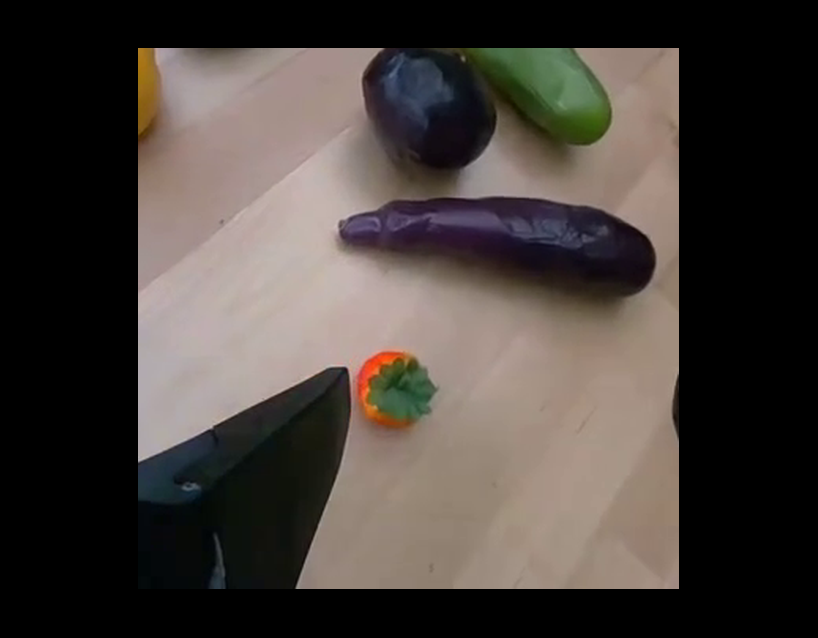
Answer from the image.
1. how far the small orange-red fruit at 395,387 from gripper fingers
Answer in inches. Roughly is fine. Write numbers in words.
Five inches.
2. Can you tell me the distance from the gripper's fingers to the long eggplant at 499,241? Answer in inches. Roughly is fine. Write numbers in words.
Six inches.
